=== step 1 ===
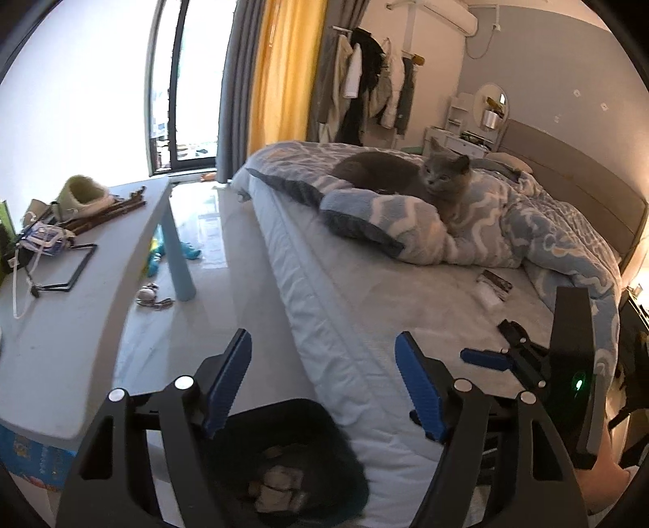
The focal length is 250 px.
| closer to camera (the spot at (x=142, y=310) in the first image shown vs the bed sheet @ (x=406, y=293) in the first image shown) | The bed sheet @ (x=406, y=293) in the first image shown |
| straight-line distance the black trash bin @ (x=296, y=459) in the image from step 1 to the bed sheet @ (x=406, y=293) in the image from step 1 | 47 cm |
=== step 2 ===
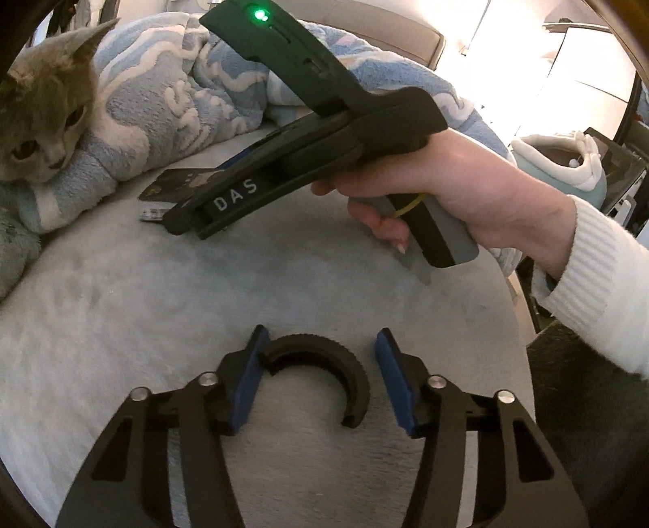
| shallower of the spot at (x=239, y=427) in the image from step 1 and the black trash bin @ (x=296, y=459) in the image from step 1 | The spot at (x=239, y=427) in the image from step 1 |
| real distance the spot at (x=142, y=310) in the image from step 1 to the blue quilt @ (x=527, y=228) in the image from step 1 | 123 cm |
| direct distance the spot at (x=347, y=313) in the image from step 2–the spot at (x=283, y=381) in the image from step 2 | 5 cm |
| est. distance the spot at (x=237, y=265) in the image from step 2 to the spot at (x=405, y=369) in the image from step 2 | 10 cm |
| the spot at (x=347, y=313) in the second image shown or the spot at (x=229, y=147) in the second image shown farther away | The spot at (x=229, y=147) in the second image shown |
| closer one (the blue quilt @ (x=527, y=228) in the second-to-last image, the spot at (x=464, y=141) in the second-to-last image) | The blue quilt @ (x=527, y=228) in the second-to-last image |
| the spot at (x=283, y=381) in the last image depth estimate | 10 cm |
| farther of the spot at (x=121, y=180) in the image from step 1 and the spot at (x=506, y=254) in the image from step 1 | The spot at (x=121, y=180) in the image from step 1 |
